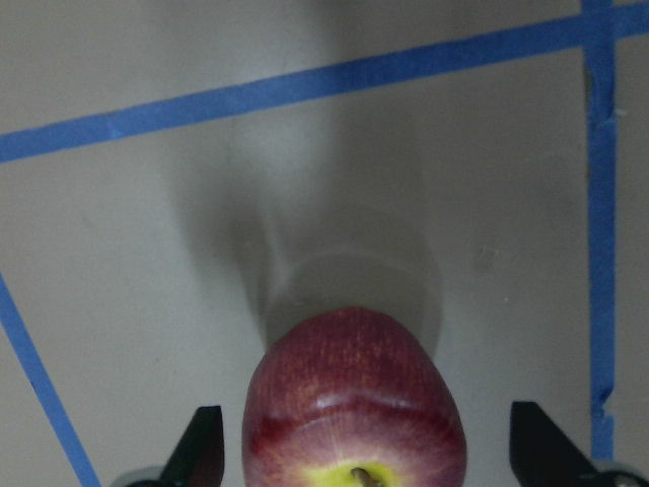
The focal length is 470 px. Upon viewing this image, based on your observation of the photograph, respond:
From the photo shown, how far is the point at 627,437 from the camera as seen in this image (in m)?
0.207

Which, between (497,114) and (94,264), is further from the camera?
(94,264)

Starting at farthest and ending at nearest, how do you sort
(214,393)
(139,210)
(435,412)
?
(214,393) > (139,210) > (435,412)

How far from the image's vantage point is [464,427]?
0.685 ft

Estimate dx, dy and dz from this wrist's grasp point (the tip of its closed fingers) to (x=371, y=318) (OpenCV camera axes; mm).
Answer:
(4, -30, 15)

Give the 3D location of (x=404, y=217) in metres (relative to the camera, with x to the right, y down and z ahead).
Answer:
(0.029, -0.010, 0.175)

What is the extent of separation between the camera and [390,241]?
17.9 centimetres

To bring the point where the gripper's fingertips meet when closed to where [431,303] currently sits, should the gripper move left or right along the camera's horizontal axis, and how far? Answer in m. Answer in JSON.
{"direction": "right", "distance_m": 0.029}

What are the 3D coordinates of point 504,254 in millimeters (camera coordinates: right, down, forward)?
(67, 3, 179)

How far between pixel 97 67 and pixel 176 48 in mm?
28

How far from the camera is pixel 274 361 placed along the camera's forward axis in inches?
6.54

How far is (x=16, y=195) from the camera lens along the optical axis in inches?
6.96

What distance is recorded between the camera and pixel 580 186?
0.169 meters

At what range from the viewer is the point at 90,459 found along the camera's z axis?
8.76 inches

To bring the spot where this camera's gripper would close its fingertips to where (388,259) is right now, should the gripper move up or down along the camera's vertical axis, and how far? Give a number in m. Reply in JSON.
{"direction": "up", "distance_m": 0.052}

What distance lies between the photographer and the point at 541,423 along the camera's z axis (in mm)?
128

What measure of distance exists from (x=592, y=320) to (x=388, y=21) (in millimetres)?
138

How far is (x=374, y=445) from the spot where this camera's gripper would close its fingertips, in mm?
16

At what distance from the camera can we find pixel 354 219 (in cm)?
17.6

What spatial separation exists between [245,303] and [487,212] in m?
0.100

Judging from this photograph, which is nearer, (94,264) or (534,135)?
(534,135)

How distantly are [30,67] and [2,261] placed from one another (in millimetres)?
78

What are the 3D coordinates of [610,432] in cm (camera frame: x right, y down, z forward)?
(12.5, 8.3, 20.7)

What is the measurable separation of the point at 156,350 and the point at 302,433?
0.085 meters

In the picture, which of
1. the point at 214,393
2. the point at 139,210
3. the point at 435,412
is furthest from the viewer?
the point at 214,393

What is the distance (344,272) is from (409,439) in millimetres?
65
